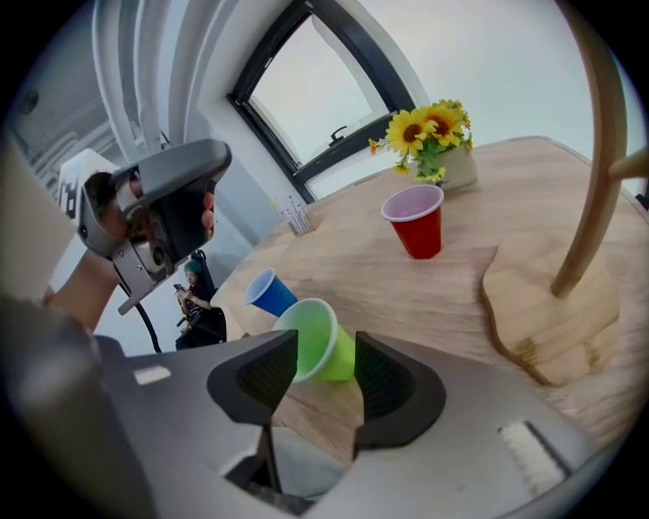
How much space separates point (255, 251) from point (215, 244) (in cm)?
120.5

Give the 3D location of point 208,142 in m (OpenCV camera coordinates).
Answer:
(-0.096, -0.093, 0.088)

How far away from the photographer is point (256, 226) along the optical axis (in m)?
1.486

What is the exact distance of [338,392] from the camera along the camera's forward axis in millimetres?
128

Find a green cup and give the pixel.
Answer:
(318,341)

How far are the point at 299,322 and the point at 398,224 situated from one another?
0.149m

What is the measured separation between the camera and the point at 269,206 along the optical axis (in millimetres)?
1097

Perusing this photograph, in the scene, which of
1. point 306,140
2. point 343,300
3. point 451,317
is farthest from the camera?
point 306,140

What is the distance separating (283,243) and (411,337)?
549mm

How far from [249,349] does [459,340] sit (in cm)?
16.4

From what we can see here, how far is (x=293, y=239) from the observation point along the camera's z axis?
563 mm

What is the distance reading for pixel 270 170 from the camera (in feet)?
3.338

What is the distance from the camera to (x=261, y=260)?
0.631m

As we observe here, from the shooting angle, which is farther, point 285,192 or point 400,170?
point 285,192

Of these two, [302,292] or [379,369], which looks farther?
[302,292]

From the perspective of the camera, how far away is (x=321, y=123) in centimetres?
77.8

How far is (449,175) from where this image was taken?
0.206 m

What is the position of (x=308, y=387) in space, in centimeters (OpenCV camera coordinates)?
(-2.1, 15.4, 14.7)

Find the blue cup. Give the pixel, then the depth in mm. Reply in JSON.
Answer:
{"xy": [269, 295], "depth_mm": 223}
